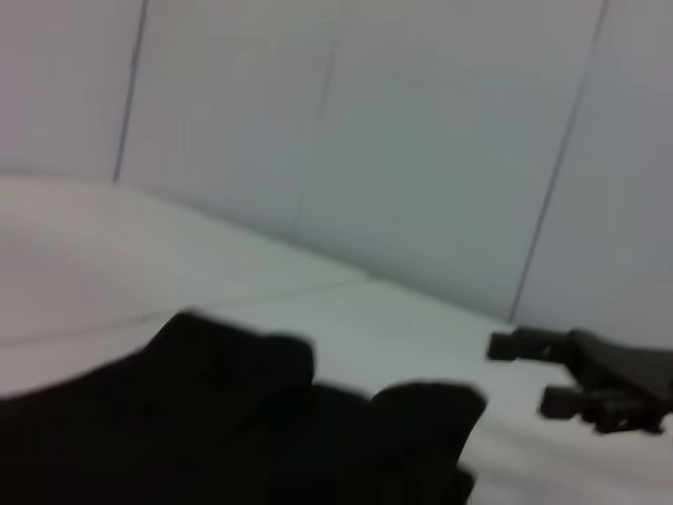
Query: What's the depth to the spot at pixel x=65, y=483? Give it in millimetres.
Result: 293 mm
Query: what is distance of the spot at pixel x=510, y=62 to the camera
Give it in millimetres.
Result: 871 mm
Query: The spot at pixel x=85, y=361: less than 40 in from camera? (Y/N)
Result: Y
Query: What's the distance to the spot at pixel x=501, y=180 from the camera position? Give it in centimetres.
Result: 89.1 cm
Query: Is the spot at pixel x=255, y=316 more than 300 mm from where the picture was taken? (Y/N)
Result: Y
